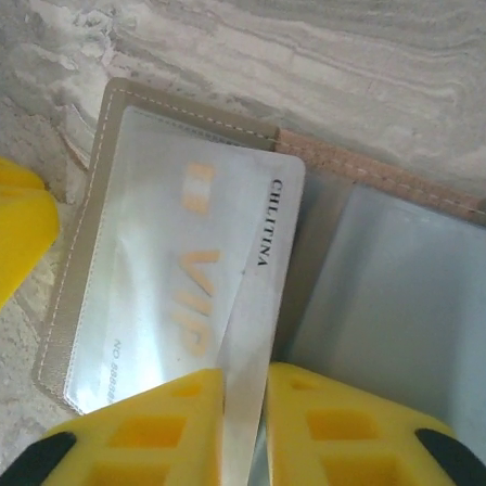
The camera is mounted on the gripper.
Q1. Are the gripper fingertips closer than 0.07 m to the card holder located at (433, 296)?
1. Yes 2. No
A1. 1. Yes

